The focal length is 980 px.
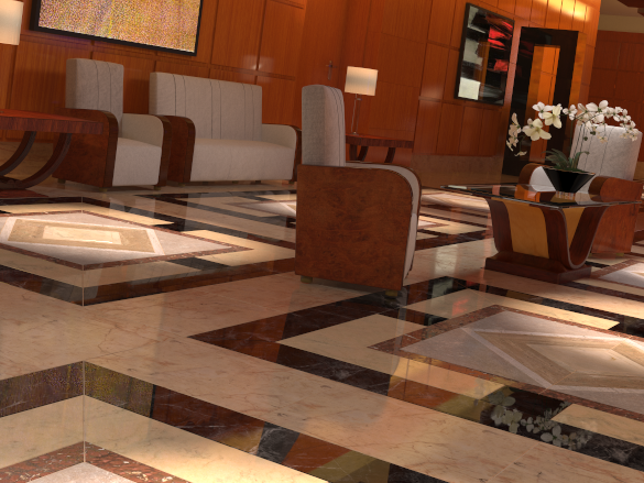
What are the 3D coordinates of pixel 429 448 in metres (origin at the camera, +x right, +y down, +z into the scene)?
(0.29, 0.56, 2.71)

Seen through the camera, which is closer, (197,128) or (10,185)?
(10,185)

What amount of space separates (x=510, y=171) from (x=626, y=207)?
29.9ft

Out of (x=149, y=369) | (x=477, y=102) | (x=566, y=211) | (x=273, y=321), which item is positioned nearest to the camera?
(x=149, y=369)

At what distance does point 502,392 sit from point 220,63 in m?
6.78

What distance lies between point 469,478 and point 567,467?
33 centimetres

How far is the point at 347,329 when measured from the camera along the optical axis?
3.95 metres

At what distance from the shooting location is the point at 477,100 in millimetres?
15147

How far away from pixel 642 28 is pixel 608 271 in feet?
71.0

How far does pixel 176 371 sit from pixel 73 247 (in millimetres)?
2042

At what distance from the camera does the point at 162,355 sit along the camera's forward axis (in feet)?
10.7

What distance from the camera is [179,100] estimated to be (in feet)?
28.2

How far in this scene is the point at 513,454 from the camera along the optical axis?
108 inches

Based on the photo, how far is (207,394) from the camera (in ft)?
9.61

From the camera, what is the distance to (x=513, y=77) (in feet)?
54.2

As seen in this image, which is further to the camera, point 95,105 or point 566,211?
point 95,105

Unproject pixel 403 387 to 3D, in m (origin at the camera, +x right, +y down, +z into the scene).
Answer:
(0.27, 0.47, 3.25)

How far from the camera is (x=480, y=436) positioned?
9.40ft

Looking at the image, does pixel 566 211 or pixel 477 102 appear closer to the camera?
pixel 566 211

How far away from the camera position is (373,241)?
4639 millimetres

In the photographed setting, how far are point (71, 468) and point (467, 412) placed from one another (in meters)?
1.28

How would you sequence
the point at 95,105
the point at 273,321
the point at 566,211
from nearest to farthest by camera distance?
the point at 273,321 < the point at 566,211 < the point at 95,105

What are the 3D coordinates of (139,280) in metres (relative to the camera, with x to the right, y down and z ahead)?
(-0.81, 0.17, 4.38)
